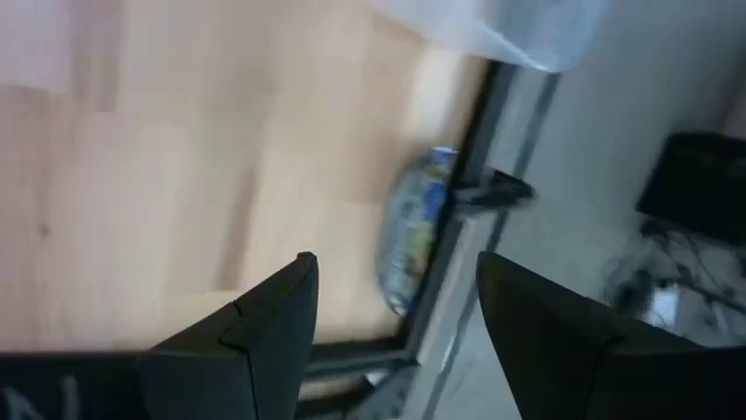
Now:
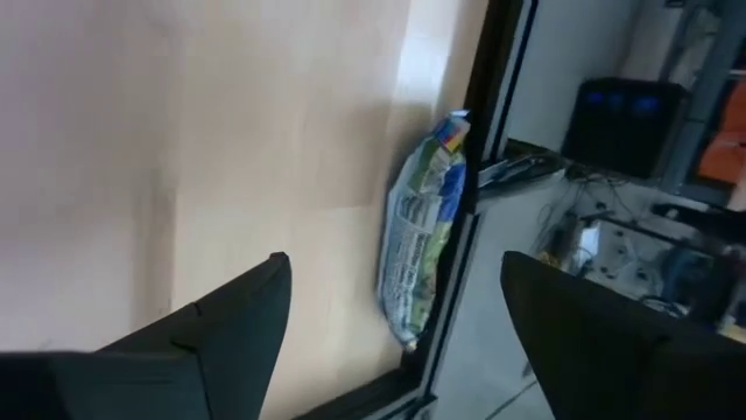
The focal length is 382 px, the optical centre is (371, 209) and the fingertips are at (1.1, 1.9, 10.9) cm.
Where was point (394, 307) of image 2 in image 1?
[388, 279]
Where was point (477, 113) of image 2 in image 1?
[464, 150]
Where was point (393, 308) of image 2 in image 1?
[387, 280]
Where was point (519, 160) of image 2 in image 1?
[499, 187]
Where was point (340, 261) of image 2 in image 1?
[352, 240]
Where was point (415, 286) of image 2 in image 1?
[404, 265]
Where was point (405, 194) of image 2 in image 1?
[402, 200]
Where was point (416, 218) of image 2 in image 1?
[408, 217]
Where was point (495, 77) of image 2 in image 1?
[478, 127]
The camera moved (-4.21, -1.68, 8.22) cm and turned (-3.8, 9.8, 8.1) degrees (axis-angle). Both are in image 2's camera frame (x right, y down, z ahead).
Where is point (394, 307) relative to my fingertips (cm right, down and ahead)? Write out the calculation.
In image 1: (388, 279)
Lens distortion: small
Corrected for the turn = (388, 279) rotated by (3.8, -9.8, -8.1) degrees = (331, 255)
Shift in x = 331 - 394 = -63 px
Pixels from centre = 331 - 371 = -40 px
Depth = (focal length * move right - pixels from centre * move ahead) / shift = (382 * (-4.21) - (-40) * 8.22) / (-63) = (-1608.22 - (-328.8)) / (-63) = -1279.42 / (-63) = 20.3 cm
Right of the camera = (x - centre x) * depth / focal length = (394 - 371) * 20.3 / 382 = 1.2 cm
Down from the camera = (y - centre y) * depth / focal length = (307 - 209) * 20.3 / 382 = 5.2 cm
From the fingertips = (right, down, depth) - fingertips = (1.2, 5.2, 20.3) - (1.1, 1.9, 10.9) = (0.1, 3.3, 9.4) cm
Between the fingers? no
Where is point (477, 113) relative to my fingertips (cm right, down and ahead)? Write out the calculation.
In image 1: (464, 150)
Lens distortion: small
Corrected for the turn = (464, 150) rotated by (3.8, -9.8, -8.1) degrees = (387, 118)
Shift in x = 387 - 477 = -90 px
Pixels from centre = 387 - 371 = 16 px
Depth = (focal length * move right - pixels from centre * move ahead) / shift = (382 * (-4.21) - 16 * 8.22) / (-90) = (-1608.22 - 131.52) / (-90) = -1739.74 / (-90) = 19.3 cm
Right of the camera = (x - centre x) * depth / focal length = (477 - 371) * 19.3 / 382 = 5.4 cm
Down from the camera = (y - centre y) * depth / focal length = (113 - 209) * 19.3 / 382 = -4.9 cm
From the fingertips = (right, down, depth) - fingertips = (5.4, -4.9, 19.3) - (1.1, 1.9, 10.9) = (4.3, -6.8, 8.4) cm
Between the fingers? no
